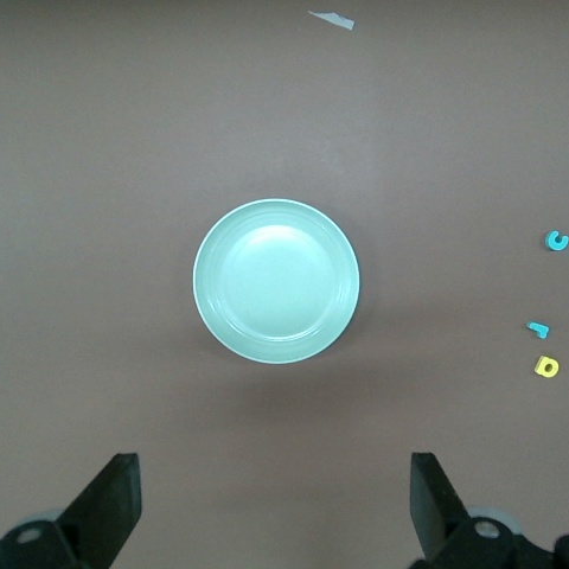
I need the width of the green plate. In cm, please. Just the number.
19.7
